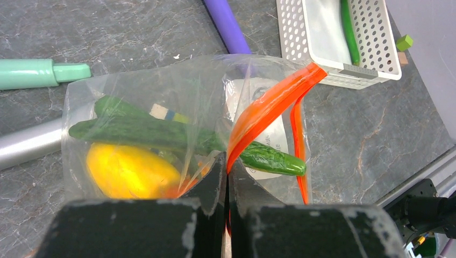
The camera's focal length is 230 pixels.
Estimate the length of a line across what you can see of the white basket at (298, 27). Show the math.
Real size: about 21.6 cm
Opposite edges: (281, 44), (394, 44)
Size in pixels = 394 - 281 = 113 px
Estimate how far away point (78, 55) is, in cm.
30.2
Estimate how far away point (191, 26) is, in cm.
37.5
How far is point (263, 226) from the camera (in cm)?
3.2
